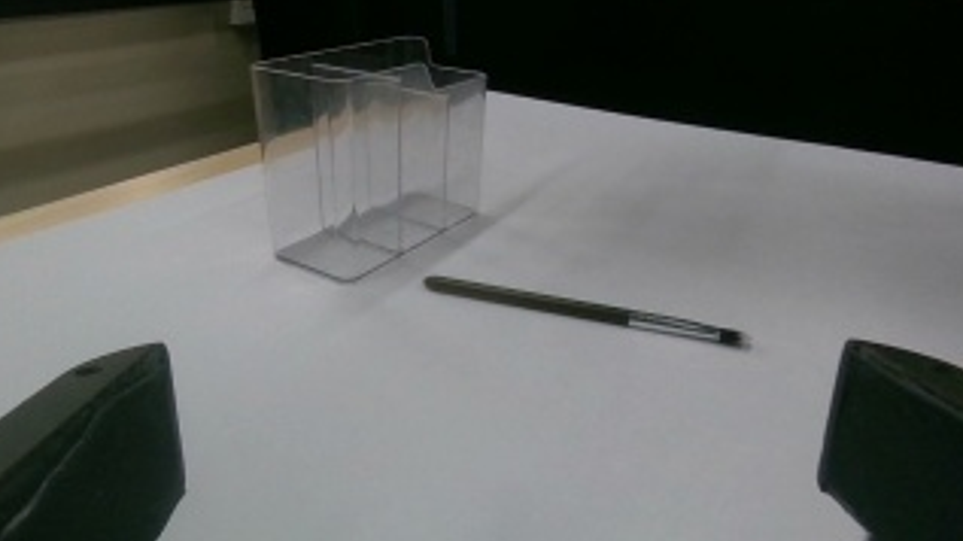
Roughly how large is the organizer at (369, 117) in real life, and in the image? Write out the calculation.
Physical size ≈ 12.3 cm
Opposite edges: (364, 45), (389, 259)
Apparent size = √((389 − 364)² + (259 − 45)²) = 215 px
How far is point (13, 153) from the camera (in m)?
1.34
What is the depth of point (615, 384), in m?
0.27
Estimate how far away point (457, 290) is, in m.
0.33
